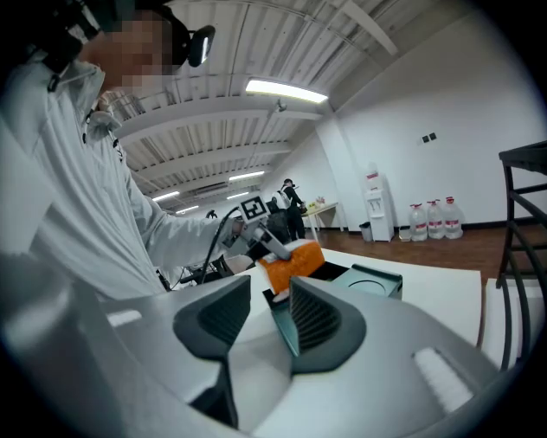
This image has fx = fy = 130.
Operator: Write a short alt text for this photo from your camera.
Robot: A person in a light-coloured top works at a white table with an orange item in a large white-walled room.
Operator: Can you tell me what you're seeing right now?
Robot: I see my dark gripper fingers in front of a white table with an orange item and a teal container, a person standing on the left, and a water dispenser with large bottles by the far wall.
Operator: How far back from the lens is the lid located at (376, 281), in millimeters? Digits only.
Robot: 208
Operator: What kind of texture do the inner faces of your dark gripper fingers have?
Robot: Ridged, with parallel grooves
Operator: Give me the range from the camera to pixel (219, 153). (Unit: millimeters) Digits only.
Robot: 2595
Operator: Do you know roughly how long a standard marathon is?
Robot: About 42 kilometres
